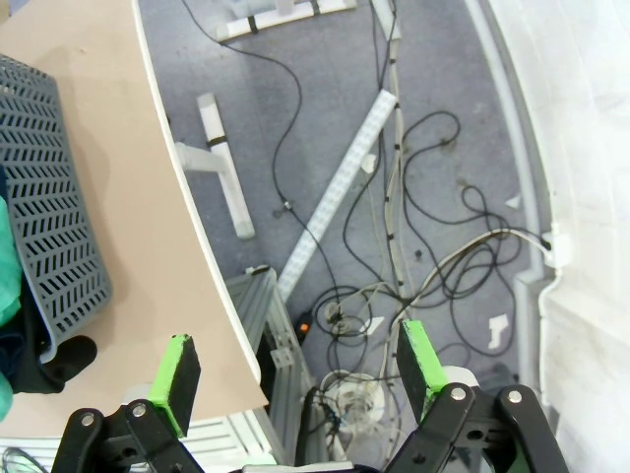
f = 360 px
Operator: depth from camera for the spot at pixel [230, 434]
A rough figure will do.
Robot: 55 centimeters
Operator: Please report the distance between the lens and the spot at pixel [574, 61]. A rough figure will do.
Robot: 76 centimeters
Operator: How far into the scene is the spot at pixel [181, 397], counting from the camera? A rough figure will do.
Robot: 11 centimeters
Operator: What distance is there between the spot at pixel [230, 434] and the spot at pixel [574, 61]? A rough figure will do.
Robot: 128 centimeters
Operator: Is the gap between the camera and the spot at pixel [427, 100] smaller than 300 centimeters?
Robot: yep
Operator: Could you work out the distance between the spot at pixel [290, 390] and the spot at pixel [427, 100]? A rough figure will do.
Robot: 104 centimeters
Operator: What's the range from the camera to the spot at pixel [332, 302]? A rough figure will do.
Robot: 128 centimeters
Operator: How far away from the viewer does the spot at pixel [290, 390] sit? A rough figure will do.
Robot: 87 centimeters
